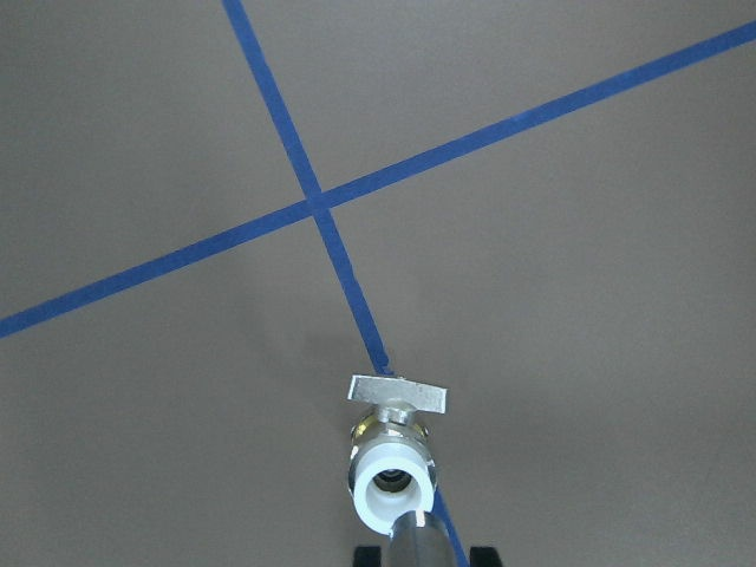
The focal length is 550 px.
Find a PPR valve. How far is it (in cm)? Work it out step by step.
Location: (392, 467)
Edges: (383, 533), (398, 378)
Span in the image = √((398 - 383)² + (533 - 378)²) = 156 px
True span ≈ 7.0 cm
Depth = focal length · true span / span in the image = 550 · 7.0 / 156 = 24.7 cm
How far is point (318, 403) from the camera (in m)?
0.32
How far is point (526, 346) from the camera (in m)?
0.32
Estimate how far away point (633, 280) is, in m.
0.32
